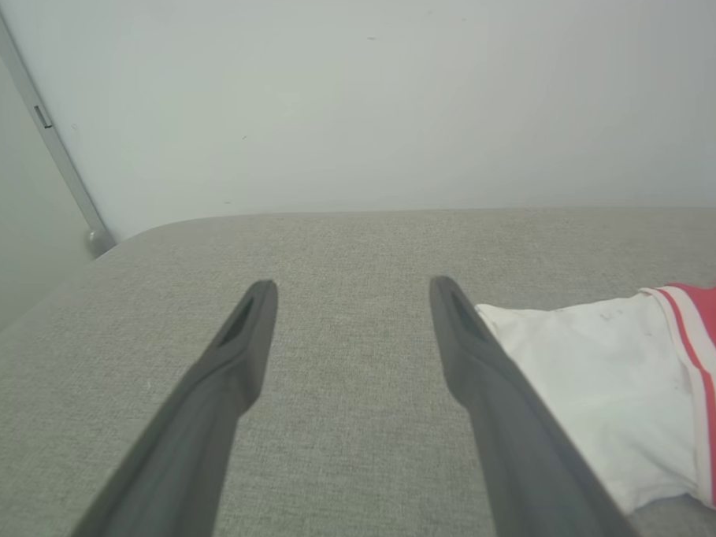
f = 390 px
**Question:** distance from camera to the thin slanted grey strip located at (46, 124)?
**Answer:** Roughly 63.5 centimeters

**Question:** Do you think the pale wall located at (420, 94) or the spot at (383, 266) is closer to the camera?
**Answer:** The spot at (383, 266)

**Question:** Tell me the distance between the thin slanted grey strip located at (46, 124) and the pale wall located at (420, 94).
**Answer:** Roughly 61.5 centimeters

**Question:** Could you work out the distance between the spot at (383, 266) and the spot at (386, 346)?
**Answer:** Roughly 9.3 centimeters

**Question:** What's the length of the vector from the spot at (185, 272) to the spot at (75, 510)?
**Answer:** Roughly 20.5 centimeters

